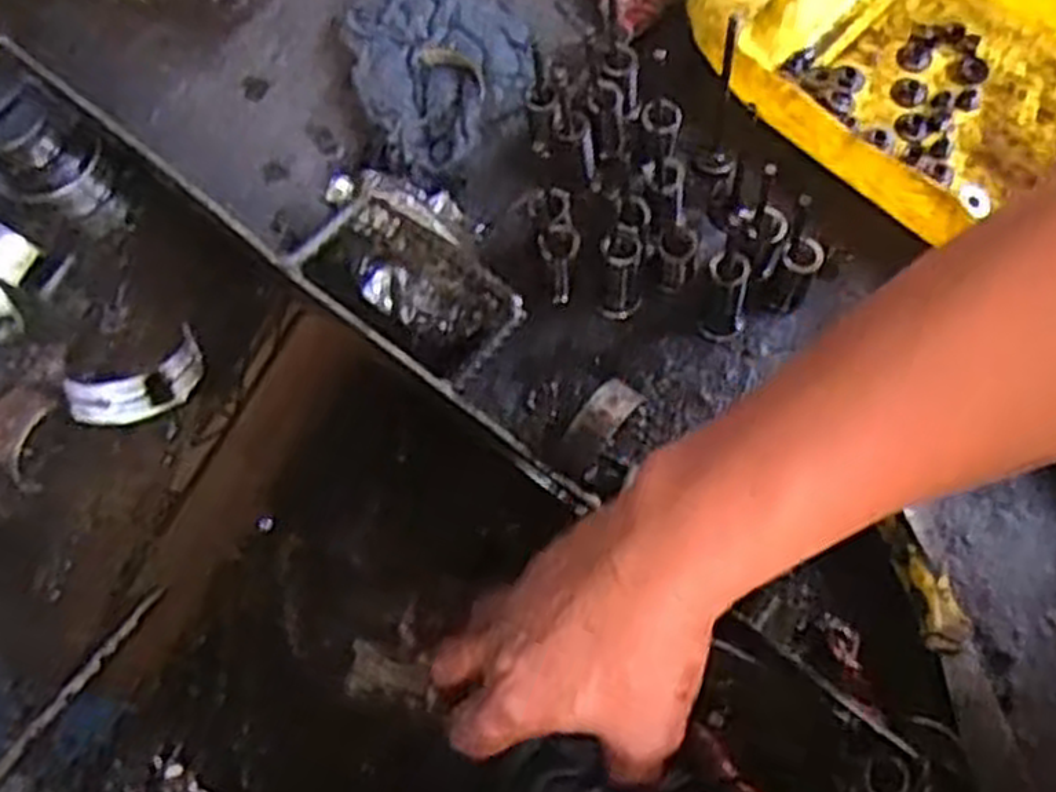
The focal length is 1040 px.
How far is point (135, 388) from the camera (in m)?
0.583
